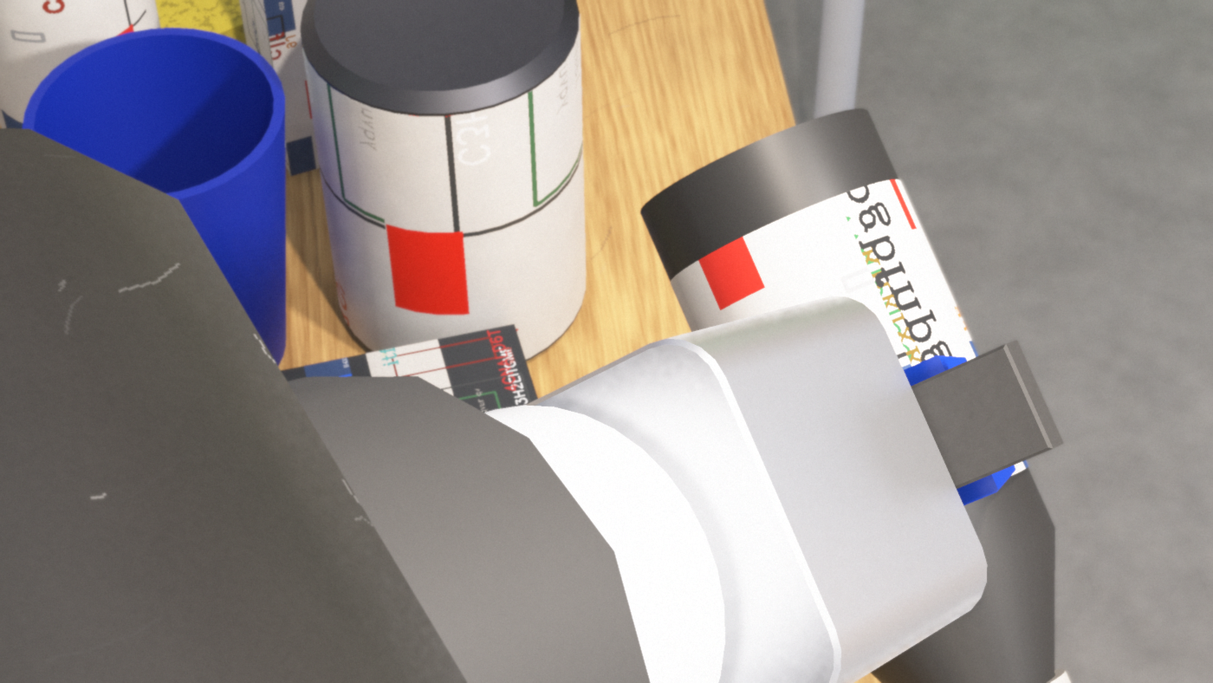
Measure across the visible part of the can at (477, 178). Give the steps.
True size ≈ 7.2 cm
Edge pixels: (322, 182), (583, 176)
Apparent size = √((583 − 322)² + (182 − 176)²) = 261 px
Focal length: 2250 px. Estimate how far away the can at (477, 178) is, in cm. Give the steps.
Depth = focal length × true size ÷ apparent size = 2250 × 7.2 ÷ 261 = 62.1 cm
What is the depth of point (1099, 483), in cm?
158.6
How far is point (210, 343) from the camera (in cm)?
23.7
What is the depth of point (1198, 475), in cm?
158.9
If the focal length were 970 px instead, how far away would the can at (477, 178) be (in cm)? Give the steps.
Depth = focal length × true size ÷ apparent size = 970 × 7.2 ÷ 261 = 26.8 cm
